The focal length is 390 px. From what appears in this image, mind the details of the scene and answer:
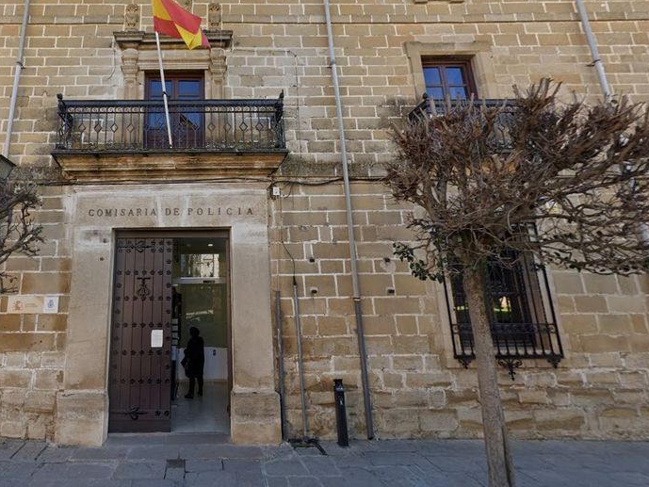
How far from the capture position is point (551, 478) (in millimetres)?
4566

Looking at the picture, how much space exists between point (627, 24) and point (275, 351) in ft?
28.2

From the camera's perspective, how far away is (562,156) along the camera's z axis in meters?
3.52

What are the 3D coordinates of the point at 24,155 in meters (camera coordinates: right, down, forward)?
(-4.82, -1.41, 5.68)

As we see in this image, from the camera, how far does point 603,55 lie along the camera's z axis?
24.5 ft

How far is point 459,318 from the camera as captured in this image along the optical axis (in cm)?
616

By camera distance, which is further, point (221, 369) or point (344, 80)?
point (221, 369)

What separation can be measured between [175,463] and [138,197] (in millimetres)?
3757

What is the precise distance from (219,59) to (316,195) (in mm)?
2959

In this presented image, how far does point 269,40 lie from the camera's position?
266 inches

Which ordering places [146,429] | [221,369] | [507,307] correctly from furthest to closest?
[221,369] > [507,307] > [146,429]

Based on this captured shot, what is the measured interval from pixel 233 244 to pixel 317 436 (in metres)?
2.99

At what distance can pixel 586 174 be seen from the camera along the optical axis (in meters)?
3.60

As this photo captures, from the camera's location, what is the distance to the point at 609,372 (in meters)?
6.21

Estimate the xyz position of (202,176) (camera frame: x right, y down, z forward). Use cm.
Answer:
(-195, -106, 587)

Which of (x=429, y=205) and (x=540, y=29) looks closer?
(x=429, y=205)

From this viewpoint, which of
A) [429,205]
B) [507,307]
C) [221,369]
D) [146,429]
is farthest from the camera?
[221,369]

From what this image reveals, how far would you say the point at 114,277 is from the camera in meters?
5.58

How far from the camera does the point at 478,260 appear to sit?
367cm

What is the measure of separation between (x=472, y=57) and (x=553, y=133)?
174 inches

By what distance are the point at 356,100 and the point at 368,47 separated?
1089mm

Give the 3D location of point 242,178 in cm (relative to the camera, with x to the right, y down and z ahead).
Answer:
(-132, -103, 598)
